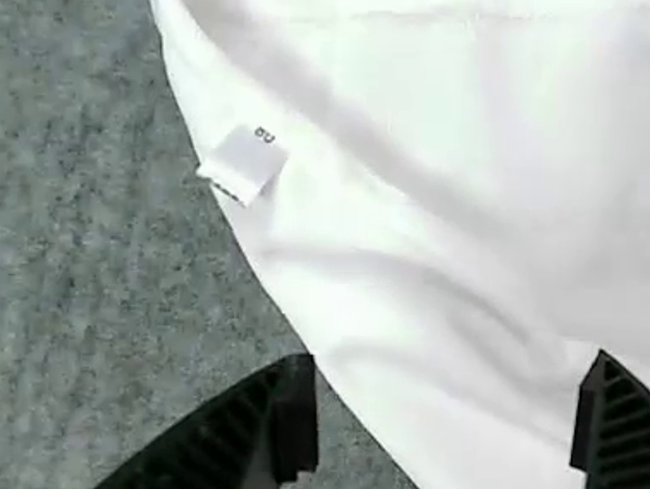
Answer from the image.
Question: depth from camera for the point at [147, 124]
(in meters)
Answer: about 0.197m

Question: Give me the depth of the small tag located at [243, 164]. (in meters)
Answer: about 0.187m

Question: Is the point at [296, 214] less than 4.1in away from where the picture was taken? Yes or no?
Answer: no

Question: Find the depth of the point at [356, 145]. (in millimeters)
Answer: about 187mm

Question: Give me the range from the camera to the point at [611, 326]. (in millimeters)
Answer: about 183mm

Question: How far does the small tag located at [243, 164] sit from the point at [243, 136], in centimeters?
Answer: about 0.7cm

